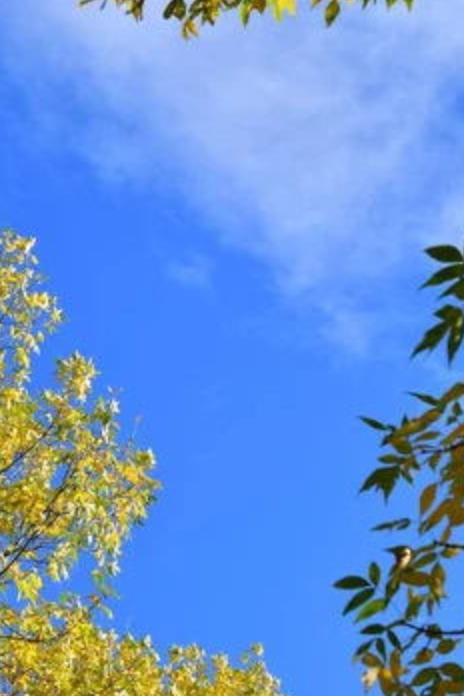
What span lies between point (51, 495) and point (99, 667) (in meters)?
2.04

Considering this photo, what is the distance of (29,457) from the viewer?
852 centimetres

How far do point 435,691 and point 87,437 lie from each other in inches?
240

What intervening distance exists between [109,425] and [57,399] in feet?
1.51

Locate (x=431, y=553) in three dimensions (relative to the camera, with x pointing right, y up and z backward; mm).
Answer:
(489, -503, -2841)

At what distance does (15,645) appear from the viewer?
807cm

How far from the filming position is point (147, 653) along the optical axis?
9.72m

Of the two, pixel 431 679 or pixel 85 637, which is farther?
pixel 85 637

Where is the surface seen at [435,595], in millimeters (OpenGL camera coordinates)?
(507, -616, -2895)

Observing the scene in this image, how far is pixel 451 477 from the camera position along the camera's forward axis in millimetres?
2778

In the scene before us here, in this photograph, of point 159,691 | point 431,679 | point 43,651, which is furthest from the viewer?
point 159,691

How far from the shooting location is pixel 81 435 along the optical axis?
28.2 feet

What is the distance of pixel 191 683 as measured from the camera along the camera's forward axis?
13.6 metres

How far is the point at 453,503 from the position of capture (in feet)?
9.02

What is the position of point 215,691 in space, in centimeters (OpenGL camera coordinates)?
(-22, -409, -1375)

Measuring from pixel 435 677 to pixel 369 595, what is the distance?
0.77 feet

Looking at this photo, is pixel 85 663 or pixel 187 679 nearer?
pixel 85 663

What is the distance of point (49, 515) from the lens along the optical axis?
8369 mm

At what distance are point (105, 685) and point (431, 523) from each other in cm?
668

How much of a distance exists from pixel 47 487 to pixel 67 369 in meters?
1.07

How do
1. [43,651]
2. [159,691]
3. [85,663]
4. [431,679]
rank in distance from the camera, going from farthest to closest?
[159,691] > [85,663] > [43,651] > [431,679]

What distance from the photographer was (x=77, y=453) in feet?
28.1
